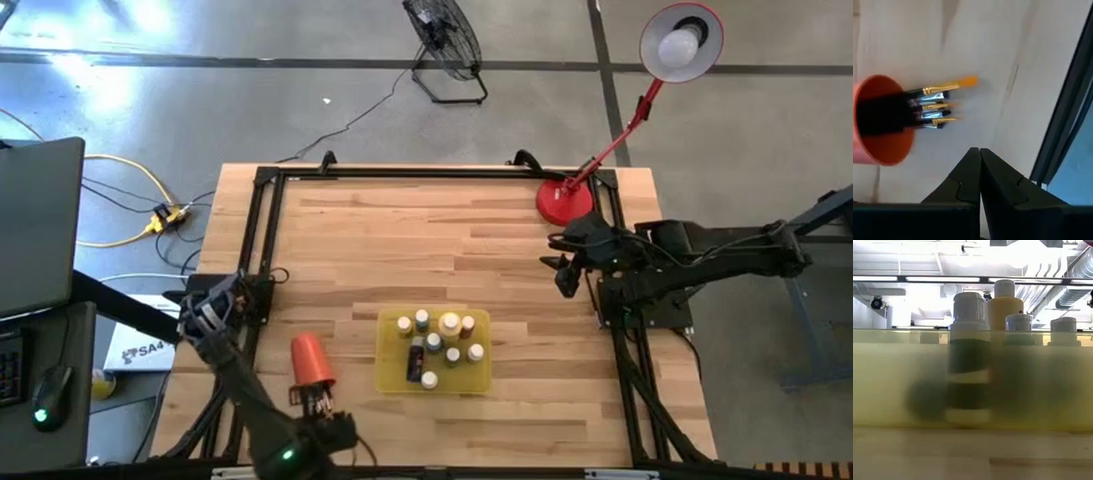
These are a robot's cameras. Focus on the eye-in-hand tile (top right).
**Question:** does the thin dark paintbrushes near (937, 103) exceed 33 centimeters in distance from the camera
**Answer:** No.

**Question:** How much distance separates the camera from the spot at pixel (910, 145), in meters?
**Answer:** 0.231 meters.

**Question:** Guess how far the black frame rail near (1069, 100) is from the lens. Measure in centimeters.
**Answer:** 22.2 centimeters.

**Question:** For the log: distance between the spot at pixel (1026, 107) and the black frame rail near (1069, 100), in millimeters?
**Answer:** 42 millimeters.

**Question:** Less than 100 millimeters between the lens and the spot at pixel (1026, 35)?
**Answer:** No.

